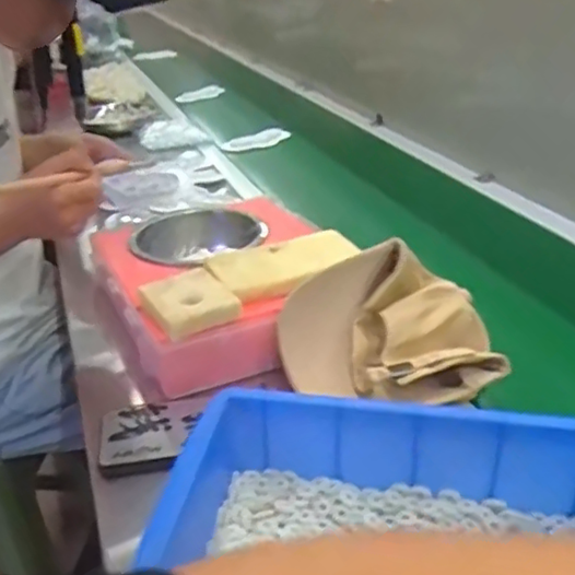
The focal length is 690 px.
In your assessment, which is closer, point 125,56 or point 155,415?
point 155,415

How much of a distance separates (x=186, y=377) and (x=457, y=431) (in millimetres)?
264

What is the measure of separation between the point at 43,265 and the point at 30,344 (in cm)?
15.3

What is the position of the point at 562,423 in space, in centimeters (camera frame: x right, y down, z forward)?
(18.2, 9.1, 47.2)

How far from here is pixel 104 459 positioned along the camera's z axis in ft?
1.838

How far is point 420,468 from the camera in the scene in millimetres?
501

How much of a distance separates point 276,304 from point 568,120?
1982 millimetres

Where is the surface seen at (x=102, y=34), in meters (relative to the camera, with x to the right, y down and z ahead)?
(-0.642, -0.875, 2.369)

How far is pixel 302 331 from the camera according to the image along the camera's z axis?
65.8 centimetres

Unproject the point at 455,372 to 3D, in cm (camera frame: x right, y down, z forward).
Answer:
(14.5, 7.4, 61.1)

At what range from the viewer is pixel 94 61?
2136 millimetres

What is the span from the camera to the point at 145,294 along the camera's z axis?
0.665 meters

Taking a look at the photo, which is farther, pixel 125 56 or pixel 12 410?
pixel 125 56

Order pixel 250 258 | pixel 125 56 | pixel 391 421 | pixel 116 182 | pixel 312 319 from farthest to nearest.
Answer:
pixel 125 56 > pixel 116 182 > pixel 250 258 > pixel 312 319 > pixel 391 421

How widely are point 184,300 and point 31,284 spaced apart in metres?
0.465

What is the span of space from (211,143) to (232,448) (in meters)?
1.047

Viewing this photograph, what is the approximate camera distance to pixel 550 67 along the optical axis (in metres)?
2.207

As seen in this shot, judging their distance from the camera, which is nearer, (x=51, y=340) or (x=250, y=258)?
(x=250, y=258)

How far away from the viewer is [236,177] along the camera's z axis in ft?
4.957

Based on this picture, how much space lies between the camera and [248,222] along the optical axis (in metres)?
0.868

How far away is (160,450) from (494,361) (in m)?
0.297

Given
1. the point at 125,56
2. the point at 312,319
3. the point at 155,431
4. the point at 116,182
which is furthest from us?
the point at 125,56

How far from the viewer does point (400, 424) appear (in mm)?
489
